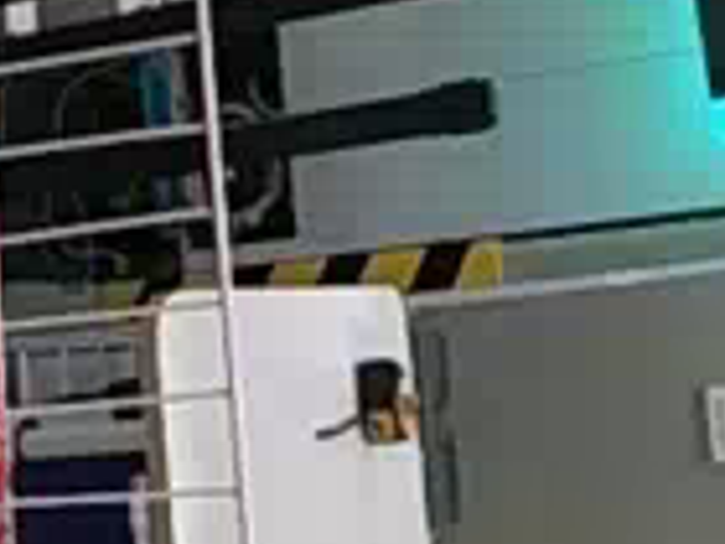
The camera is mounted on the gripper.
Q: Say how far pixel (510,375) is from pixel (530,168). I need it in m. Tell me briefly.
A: Measured point to point, pixel (510,375) and pixel (530,168) are 0.37 metres apart.
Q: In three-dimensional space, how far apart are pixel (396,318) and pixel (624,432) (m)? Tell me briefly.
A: Measured in 3D, the distance from pixel (396,318) to pixel (624,432) is 0.85 metres.
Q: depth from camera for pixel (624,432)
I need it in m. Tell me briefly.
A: Relative to the camera, pixel (624,432) sits at a depth of 1.91 metres.
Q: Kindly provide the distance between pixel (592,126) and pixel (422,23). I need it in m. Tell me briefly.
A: Between pixel (592,126) and pixel (422,23), the distance is 0.38 metres.
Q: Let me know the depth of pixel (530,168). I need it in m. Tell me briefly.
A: The distance from the camera to pixel (530,168) is 1.99 metres.
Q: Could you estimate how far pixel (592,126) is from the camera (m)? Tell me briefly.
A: From the lens, pixel (592,126) is about 1.96 metres away.
